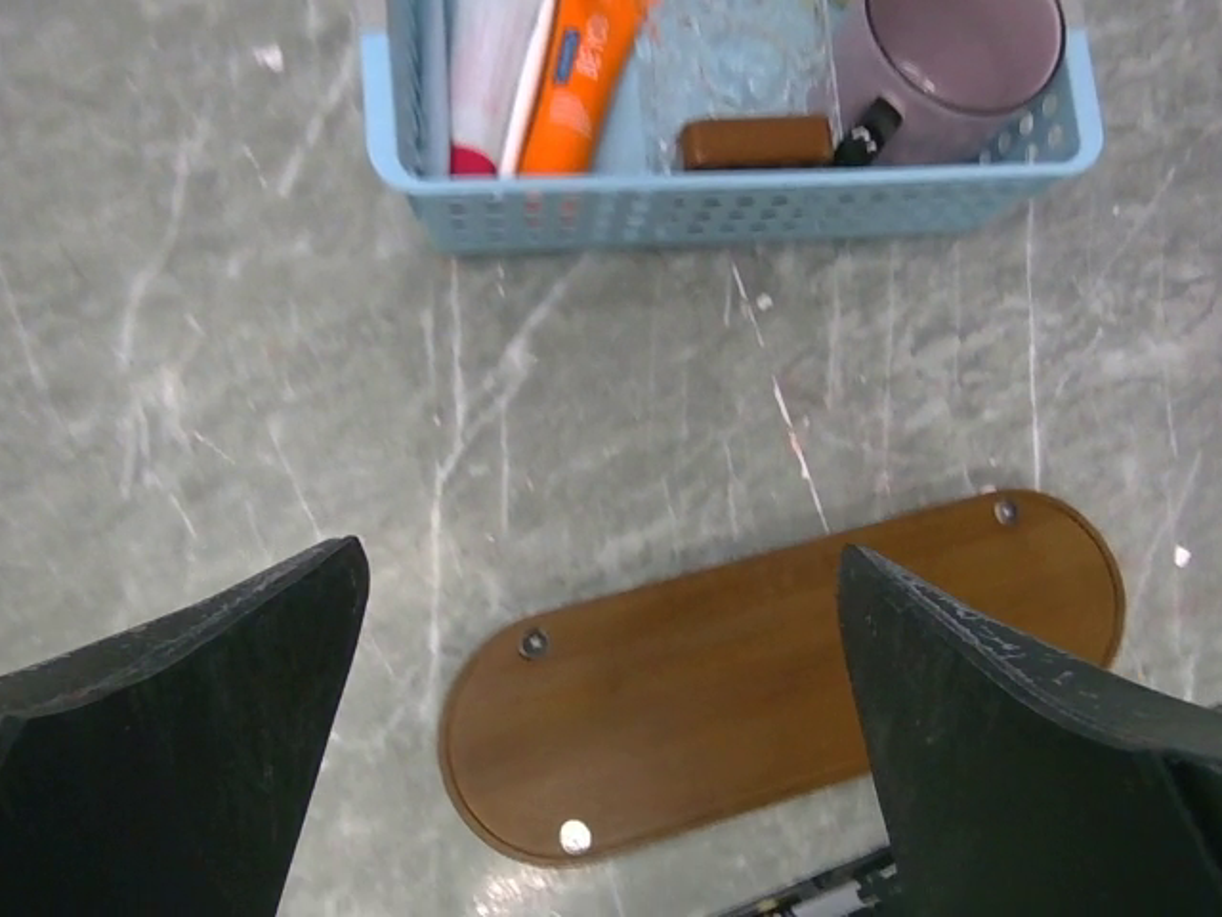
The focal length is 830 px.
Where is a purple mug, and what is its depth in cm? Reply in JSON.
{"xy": [946, 62], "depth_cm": 33.9}
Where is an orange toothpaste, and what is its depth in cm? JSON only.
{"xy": [585, 71], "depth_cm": 37.5}
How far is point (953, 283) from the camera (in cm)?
41.4
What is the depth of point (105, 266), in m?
0.36
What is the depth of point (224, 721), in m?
0.10
